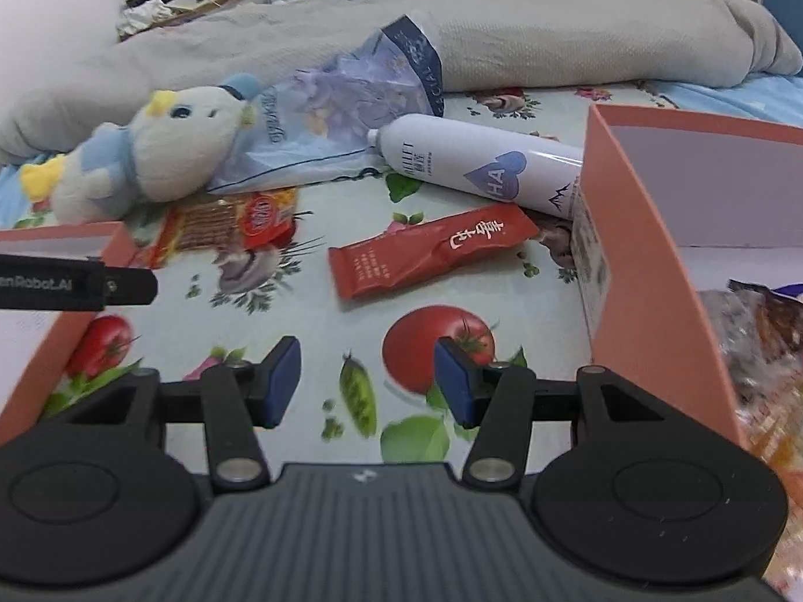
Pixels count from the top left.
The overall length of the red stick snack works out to 14.9 cm.
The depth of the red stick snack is 30.6 cm.
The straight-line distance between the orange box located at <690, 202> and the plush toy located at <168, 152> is 44.4 cm.
